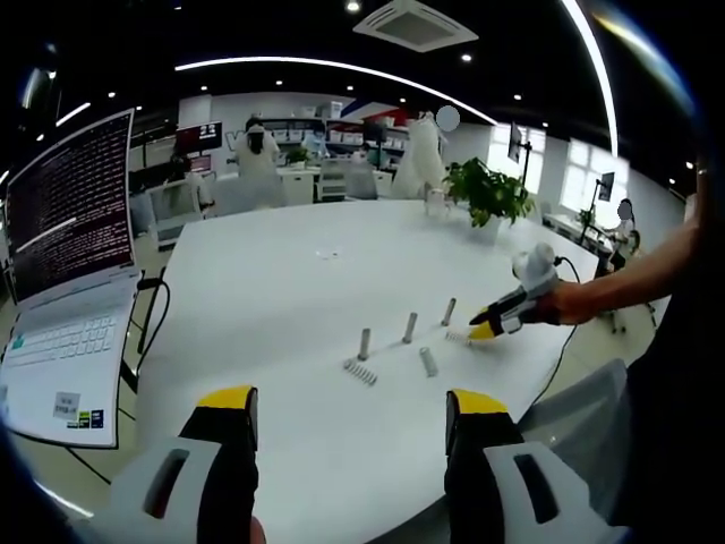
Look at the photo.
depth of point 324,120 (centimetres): 466.3
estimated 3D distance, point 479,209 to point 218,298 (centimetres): 91.7
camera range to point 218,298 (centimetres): 45.4
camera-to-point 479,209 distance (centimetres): 81.7
